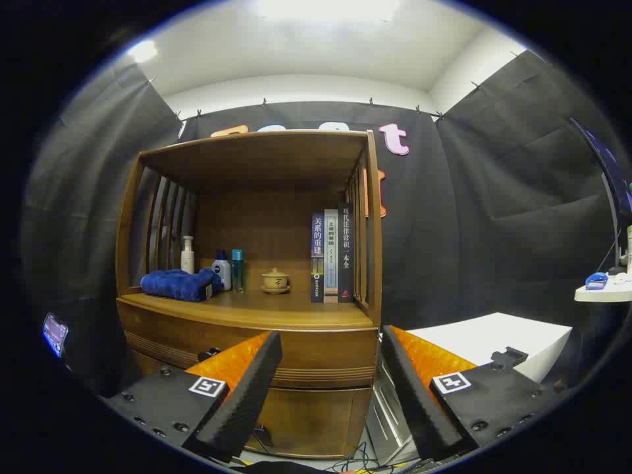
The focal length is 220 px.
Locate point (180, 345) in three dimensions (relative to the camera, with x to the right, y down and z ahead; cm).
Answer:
(-27.0, 23.4, 30.2)

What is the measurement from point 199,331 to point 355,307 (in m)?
0.33

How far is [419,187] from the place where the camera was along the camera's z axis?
3.537ft

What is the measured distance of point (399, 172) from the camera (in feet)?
3.60

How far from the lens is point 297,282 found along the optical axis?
705 mm

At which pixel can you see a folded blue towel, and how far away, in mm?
[180, 284], 413 mm

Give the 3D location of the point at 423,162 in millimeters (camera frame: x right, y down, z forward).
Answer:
(629, -516, 1099)

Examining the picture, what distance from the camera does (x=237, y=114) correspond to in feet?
4.00

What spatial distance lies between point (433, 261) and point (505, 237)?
1.388 feet

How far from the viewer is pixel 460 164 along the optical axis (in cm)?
101.8

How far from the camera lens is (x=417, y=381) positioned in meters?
0.07

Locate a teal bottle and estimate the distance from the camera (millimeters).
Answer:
(237, 268), 626 millimeters

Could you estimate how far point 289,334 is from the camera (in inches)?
12.32

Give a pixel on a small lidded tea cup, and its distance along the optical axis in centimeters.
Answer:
(275, 281), 61.6 centimeters

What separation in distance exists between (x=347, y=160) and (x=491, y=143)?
1005 mm

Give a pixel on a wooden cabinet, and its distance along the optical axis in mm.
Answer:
(247, 197), 743 mm

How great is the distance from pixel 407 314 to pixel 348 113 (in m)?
1.43

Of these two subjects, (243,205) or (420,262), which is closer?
(243,205)

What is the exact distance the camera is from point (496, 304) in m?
0.73

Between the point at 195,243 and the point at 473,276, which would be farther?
the point at 473,276

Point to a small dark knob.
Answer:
(209, 353)

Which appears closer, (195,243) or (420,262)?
(195,243)

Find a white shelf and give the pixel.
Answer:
[606, 289]
